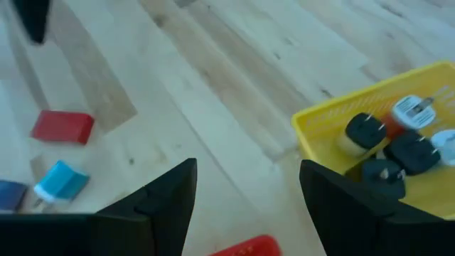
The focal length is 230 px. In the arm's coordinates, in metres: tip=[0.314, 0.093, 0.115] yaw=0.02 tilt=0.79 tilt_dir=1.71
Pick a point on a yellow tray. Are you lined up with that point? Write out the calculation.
Yellow tray: pixel (320, 121)
Going straight down, the gripper lands at: (255, 201)
Error right in the image ≈ 0.064 m
Error up in the image ≈ 0.067 m
Image right, in the arm's axes = (cos(yaw), sin(yaw)) = (cos(0.02), sin(0.02)) = (1.000, 0.020)
Image up, in the arm's axes = (-sin(yaw), cos(yaw)) = (-0.020, 1.000)
Move = error right × image right + error up × image up = 0.064 × (1.000, 0.020) + 0.067 × (-0.020, 1.000) = (0.063, 0.068) m
Target = tip + move = (0.314, 0.093) + (0.063, 0.068) = (0.377, 0.161) m
Length of the move = √(0.063² + 0.068²) = 0.093 m
Lined up (within 0.02 m)? 0.093 ≥ 0.02, so no
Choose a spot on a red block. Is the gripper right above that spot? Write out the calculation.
Red block: pixel (60, 126)
Going straight down, the gripper lands at: (255, 201)
Error right in the image ≈ -0.217 m
Error up in the image ≈ 0.082 m
Image right, in the arm's axes = (cos(yaw), sin(yaw)) = (cos(0.02), sin(0.02)) = (1.000, 0.020)
Image up, in the arm's axes = (-sin(yaw), cos(yaw)) = (-0.020, 1.000)
Move = error right × image right + error up × image up = -0.217 × (1.000, 0.020) + 0.082 × (-0.020, 1.000) = (-0.219, 0.078) m
Target = tip + move = (0.314, 0.093) + (-0.219, 0.078) = (0.095, 0.171) m
Length of the move = √((-0.219)² + 0.078²) = 0.232 m
Lined up (within 0.02 m)? 0.232 ≥ 0.02, so no
